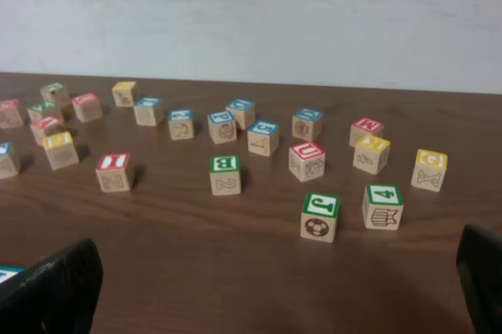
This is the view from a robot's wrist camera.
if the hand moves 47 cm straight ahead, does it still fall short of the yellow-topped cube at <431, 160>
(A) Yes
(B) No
B
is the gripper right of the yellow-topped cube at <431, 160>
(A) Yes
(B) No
B
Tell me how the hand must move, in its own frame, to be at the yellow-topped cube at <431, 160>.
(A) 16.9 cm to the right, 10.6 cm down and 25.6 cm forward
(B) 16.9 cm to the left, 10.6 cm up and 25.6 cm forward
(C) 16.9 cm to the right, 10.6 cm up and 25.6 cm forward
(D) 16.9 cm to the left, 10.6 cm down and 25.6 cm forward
A
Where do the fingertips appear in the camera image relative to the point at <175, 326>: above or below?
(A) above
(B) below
A
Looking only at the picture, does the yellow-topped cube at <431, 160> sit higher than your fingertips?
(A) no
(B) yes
B
